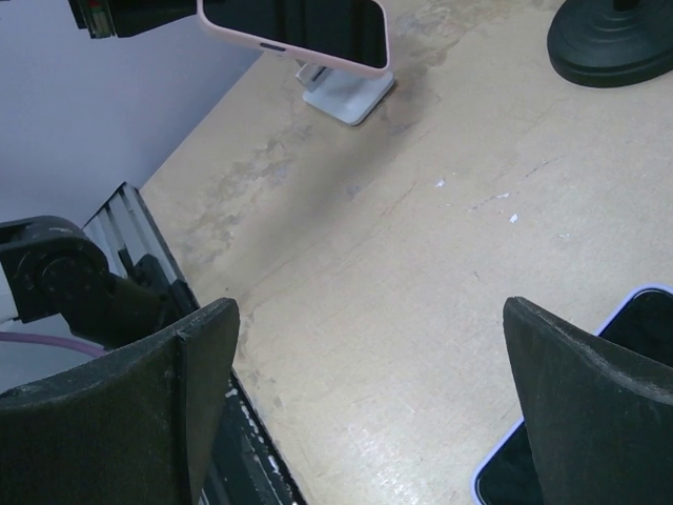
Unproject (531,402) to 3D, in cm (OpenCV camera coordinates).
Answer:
(5.3, 4.1, 11.9)

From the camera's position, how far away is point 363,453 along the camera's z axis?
286 millimetres

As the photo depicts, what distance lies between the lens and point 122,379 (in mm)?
86

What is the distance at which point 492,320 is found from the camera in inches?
10.95

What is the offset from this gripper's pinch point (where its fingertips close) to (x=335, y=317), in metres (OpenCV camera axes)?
(-0.011, 0.032, 0.203)

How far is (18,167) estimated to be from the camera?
604mm

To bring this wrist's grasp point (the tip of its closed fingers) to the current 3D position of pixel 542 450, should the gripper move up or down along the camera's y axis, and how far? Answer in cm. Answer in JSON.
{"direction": "down", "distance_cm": 3.3}

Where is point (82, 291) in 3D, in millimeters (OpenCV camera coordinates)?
(-199, 31, 376)

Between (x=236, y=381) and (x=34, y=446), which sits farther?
(x=236, y=381)

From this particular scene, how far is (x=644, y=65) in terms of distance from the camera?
0.287 metres

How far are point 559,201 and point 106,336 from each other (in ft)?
1.234

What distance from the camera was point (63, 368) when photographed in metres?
0.542

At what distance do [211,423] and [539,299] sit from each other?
21.1 centimetres

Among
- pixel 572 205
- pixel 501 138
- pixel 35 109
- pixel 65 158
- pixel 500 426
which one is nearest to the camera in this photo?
pixel 500 426

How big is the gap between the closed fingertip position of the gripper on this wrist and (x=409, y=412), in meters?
0.160

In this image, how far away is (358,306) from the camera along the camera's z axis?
344 mm

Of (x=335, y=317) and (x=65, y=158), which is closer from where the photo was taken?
(x=335, y=317)

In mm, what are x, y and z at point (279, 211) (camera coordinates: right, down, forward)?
(-55, -39, 454)

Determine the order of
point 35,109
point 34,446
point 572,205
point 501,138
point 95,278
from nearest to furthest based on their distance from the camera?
point 34,446 < point 572,205 < point 501,138 < point 95,278 < point 35,109

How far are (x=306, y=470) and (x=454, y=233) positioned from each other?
0.193 m

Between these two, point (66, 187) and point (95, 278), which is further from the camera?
point (66, 187)

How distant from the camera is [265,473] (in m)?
0.318

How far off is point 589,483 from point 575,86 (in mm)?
318

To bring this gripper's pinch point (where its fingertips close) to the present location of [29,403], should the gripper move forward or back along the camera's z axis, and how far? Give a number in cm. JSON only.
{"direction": "back", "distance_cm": 8.0}

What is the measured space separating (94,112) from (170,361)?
0.607 metres

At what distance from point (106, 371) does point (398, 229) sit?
0.936 ft

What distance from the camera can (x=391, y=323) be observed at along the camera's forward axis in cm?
32.0
